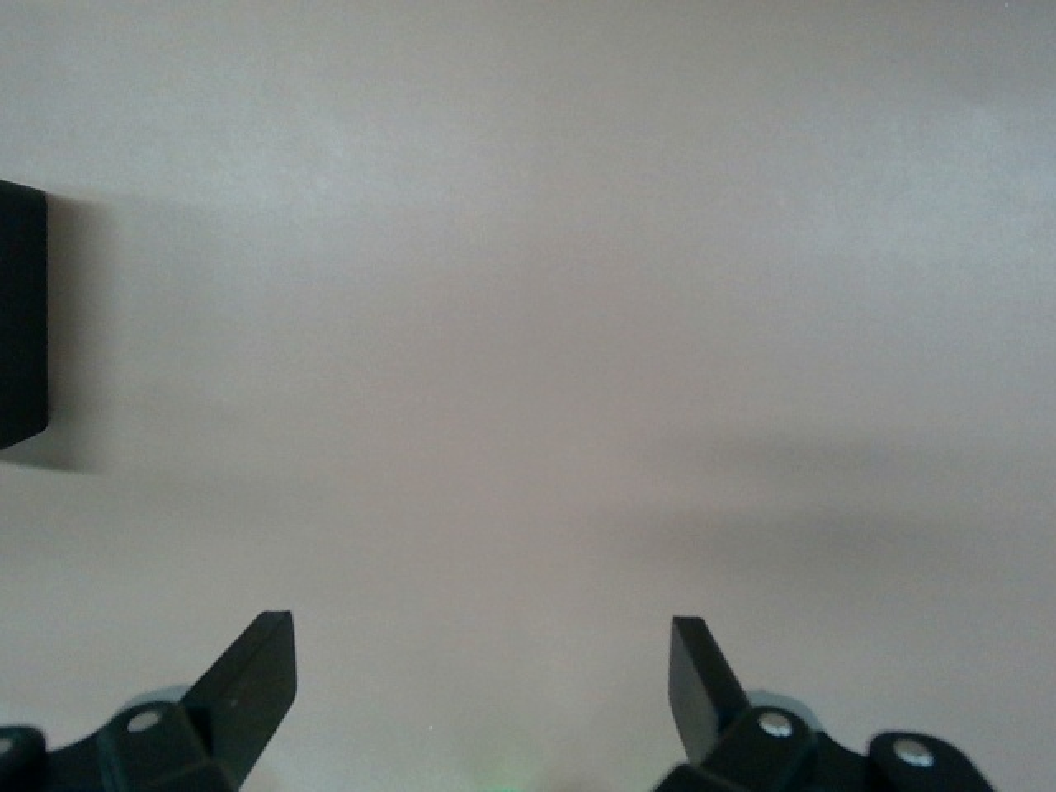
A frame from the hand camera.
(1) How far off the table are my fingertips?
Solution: I'd estimate 41.4 cm.
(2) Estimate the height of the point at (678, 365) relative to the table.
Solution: It's 0.0 cm up.
